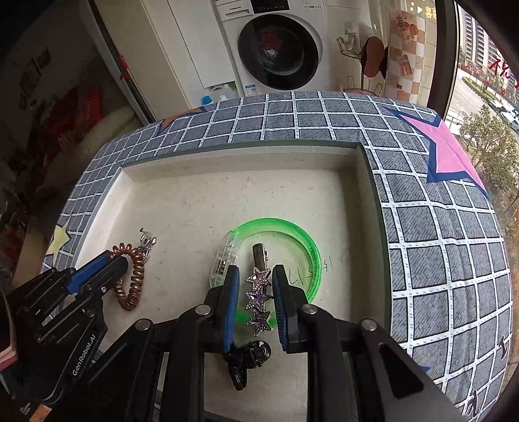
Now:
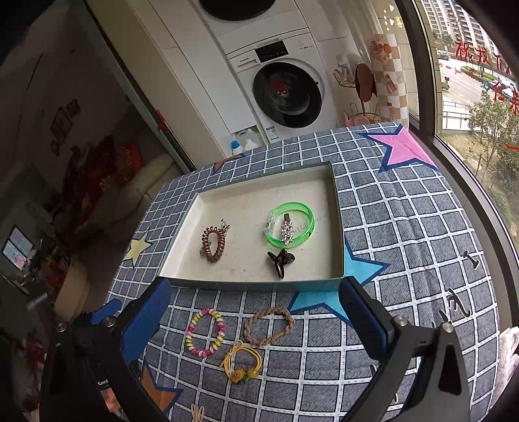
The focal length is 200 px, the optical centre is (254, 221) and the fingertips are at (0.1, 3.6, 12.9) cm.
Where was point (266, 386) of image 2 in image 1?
out of view
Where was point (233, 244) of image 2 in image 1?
[156, 281]
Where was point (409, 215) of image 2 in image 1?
[467, 277]
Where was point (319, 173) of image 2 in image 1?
[331, 160]
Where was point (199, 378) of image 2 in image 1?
out of view
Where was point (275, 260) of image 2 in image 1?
[230, 360]
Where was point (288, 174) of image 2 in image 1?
[272, 150]
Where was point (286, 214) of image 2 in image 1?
[258, 244]
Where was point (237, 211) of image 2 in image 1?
[176, 207]
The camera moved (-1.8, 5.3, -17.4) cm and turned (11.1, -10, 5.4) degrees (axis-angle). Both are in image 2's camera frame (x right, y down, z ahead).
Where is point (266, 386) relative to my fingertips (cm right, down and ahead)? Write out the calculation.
Match in image 1: out of view, so can't triangulate
Depth by eye ≈ 16.8 cm
Right of the camera ≈ 1.4 cm
Down from the camera ≈ 18.6 cm
Offset = (right, down, depth) − fingertips = (1.4, 18.6, 16.8) − (0.1, 3.6, 12.9) = (1.3, 15.0, 3.9) cm
If I closed now, would that point be between the fingertips? no
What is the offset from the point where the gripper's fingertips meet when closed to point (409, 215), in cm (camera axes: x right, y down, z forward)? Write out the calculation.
Match in image 1: (467, 277)
Lens distortion: too large to triangulate
Depth by eye ≈ 22.3 cm
Right of the camera ≈ 22.3 cm
Down from the camera ≈ -0.9 cm
Offset = (right, down, depth) − fingertips = (22.3, -0.9, 22.3) − (0.1, 3.6, 12.9) = (22.2, -4.5, 9.4) cm
If I closed now, would that point be between the fingertips? no
